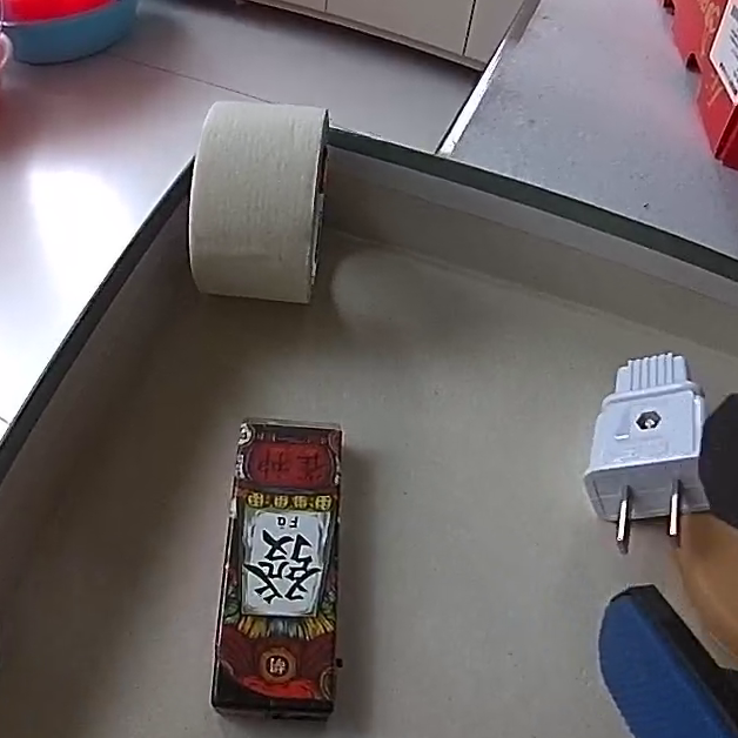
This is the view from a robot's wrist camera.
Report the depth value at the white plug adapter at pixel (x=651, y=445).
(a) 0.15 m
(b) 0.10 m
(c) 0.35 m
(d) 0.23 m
a
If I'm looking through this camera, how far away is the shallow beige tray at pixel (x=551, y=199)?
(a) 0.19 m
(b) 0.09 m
a
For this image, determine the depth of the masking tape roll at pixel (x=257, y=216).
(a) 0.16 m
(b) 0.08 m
a
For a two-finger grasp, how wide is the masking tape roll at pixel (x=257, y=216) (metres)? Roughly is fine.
0.03 m
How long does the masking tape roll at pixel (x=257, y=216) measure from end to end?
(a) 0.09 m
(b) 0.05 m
b
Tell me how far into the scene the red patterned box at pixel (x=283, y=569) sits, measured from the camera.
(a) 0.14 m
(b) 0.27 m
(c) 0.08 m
a
